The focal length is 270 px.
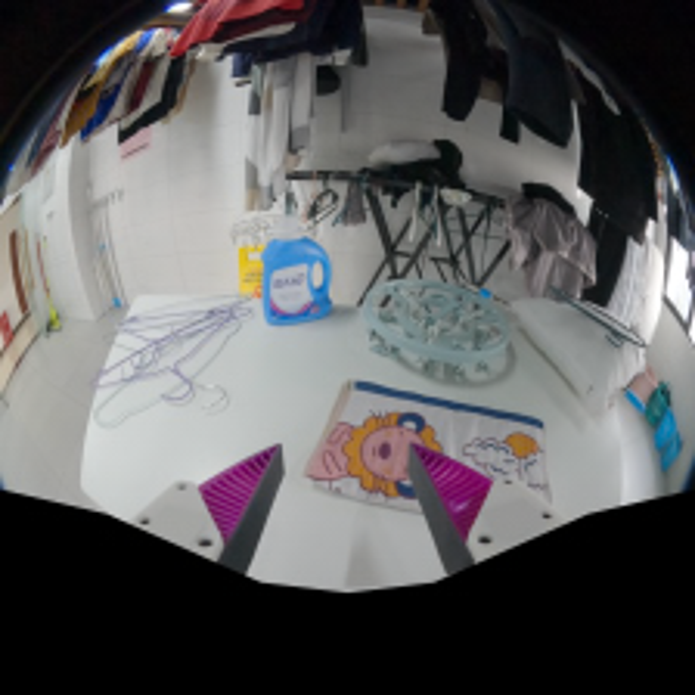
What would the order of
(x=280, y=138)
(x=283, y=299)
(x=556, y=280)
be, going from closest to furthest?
(x=283, y=299)
(x=280, y=138)
(x=556, y=280)

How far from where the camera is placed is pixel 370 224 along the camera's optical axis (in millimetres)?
1588

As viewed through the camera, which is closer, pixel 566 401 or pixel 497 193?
pixel 566 401

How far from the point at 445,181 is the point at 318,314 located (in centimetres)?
83.5

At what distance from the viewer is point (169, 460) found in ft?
0.95

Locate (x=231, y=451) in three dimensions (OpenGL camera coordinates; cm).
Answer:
(-15.8, -14.2, -32.5)

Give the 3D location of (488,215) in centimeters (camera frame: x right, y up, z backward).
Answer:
(60.8, 56.5, -95.8)

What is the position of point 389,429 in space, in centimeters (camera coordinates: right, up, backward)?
(5.9, -11.8, -37.1)

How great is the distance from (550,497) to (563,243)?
3.485 feet

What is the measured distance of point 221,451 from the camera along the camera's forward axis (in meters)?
0.32

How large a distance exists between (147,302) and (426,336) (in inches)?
30.68

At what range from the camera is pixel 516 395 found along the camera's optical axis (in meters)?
0.44

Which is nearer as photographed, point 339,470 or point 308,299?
point 339,470

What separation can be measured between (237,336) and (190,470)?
0.32 m

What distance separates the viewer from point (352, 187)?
1117 mm

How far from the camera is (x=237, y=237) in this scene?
41.09 inches

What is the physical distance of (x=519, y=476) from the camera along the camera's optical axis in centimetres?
29.5

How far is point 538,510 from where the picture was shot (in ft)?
0.22

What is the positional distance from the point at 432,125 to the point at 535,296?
43.33 inches

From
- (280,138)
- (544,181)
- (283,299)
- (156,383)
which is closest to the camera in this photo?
(156,383)

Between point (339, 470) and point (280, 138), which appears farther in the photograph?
point (280, 138)

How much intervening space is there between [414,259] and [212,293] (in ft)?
4.88

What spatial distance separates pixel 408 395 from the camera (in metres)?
0.43
